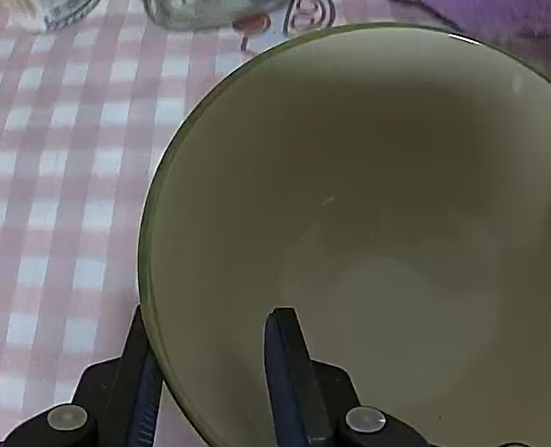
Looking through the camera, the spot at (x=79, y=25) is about 23.2 centimeters away.
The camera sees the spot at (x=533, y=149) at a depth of 13.2 centimeters.
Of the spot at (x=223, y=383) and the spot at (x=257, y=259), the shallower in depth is the spot at (x=223, y=383).
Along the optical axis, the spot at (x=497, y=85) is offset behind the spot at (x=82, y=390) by 4.2 centimeters.
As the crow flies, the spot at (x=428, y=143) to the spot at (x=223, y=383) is 8.8 centimeters.
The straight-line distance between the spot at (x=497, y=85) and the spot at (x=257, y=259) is 8.4 centimeters.
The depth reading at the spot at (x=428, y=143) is 14.6 centimeters.
